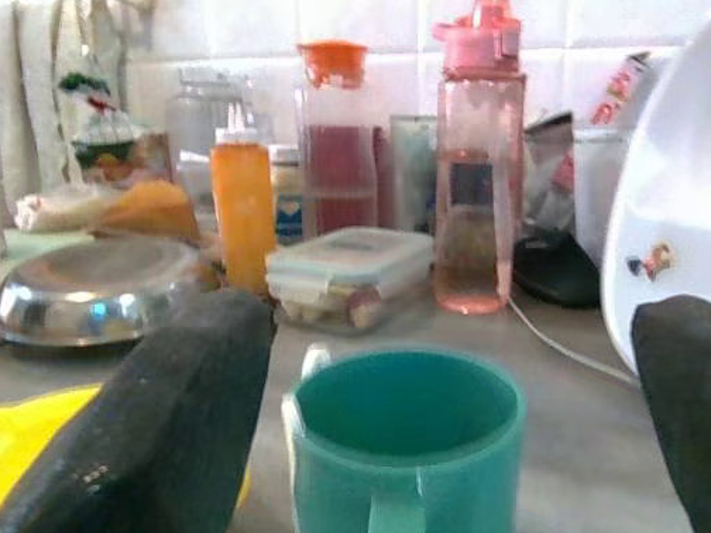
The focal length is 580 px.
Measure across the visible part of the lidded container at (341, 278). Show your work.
Actual span ≈ 14.4 cm
Edge pixels: (267, 278), (425, 278)
Apparent span = 425 - 267 = 158 px
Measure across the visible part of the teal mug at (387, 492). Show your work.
Actual span ≈ 7.4 cm
Edge pixels: (290, 483), (515, 504)
Apparent span = sqrt((515 - 290)^2 + (504 - 483)^2) = 226 px
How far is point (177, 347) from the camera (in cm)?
7.1
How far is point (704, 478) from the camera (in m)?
0.077
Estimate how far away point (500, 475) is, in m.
0.179
